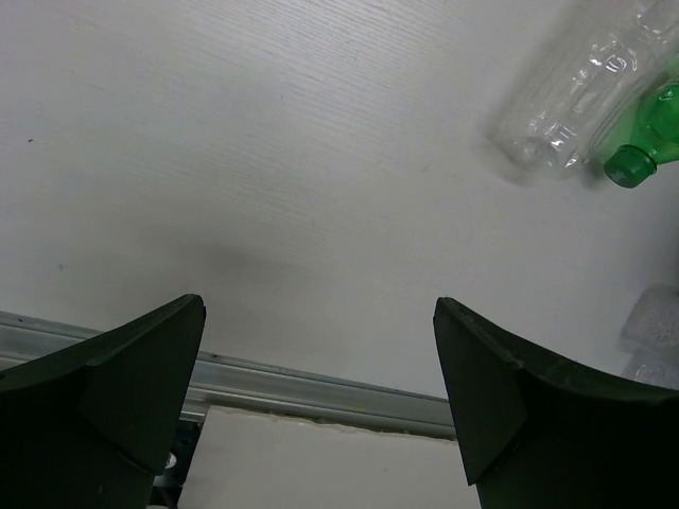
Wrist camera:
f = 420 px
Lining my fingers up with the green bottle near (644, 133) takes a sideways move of 25cm to the right.
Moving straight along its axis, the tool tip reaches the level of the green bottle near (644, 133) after 20cm.
